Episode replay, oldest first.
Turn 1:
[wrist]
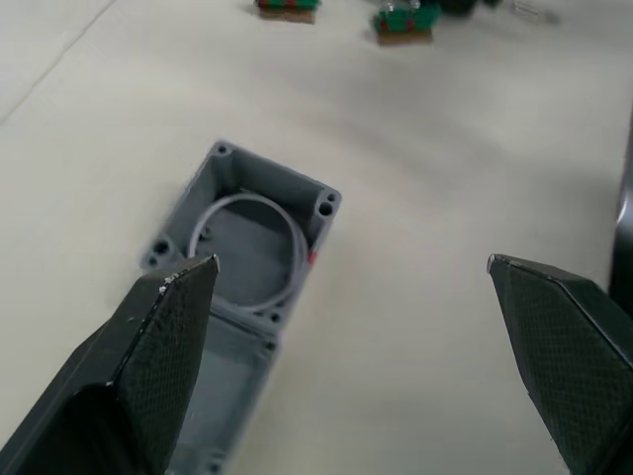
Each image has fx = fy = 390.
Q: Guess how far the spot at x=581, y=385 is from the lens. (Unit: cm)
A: 6.5 cm.
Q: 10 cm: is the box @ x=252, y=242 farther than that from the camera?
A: Yep.
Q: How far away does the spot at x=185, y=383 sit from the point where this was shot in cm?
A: 7.7 cm.
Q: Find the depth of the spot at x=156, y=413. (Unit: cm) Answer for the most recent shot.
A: 6.5 cm.
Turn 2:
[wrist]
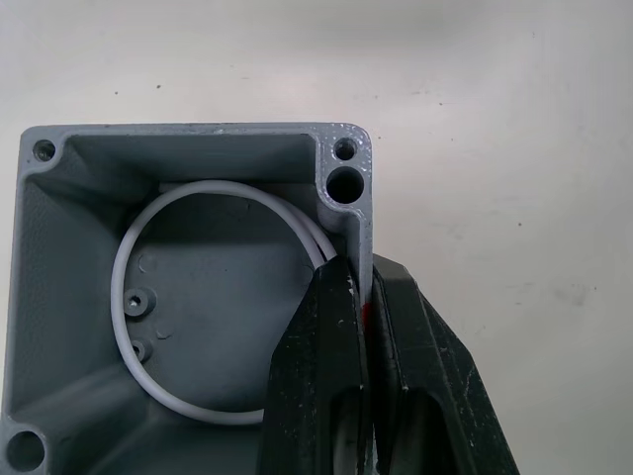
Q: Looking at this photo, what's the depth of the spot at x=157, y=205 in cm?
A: 10.4 cm.
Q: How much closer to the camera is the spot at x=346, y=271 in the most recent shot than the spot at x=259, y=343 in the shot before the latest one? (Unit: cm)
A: 11.0 cm.
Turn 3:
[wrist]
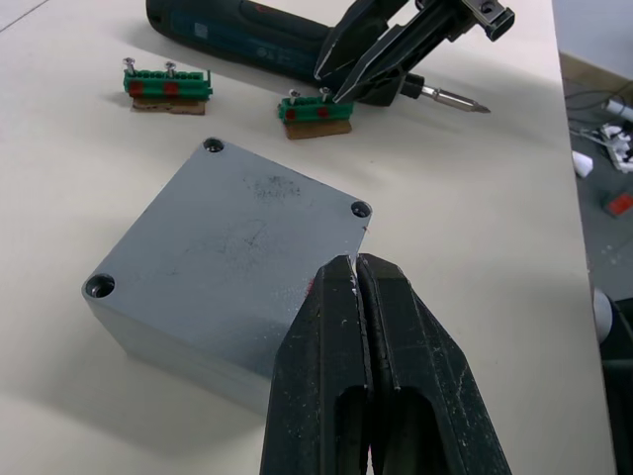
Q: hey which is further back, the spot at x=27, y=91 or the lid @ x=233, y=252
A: The spot at x=27, y=91.
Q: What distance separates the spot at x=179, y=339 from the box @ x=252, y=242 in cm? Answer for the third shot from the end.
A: 14.8 cm.
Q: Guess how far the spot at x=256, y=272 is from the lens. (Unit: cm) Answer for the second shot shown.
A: 10.7 cm.
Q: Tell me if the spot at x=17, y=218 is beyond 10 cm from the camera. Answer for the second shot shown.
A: Nope.
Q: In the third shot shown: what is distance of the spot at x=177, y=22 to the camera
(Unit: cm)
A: 23.6 cm.
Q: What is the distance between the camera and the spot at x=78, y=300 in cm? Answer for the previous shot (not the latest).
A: 9.2 cm.
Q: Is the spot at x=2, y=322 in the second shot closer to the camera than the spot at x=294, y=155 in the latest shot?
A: Yep.
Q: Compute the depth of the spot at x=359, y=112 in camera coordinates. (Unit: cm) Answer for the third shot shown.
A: 26.6 cm.
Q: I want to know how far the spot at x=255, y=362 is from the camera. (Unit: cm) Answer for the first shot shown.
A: 19.2 cm.
